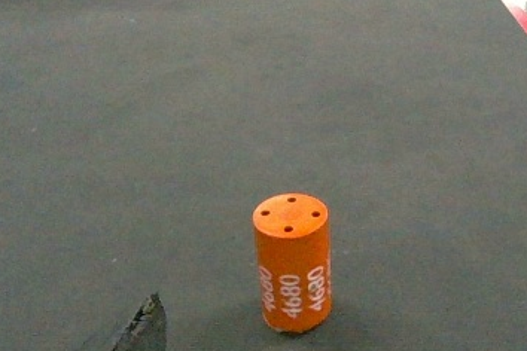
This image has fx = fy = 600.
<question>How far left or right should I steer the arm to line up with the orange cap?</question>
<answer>4.6 centimetres to the left</answer>
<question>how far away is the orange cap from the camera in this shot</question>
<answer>34.7 centimetres</answer>
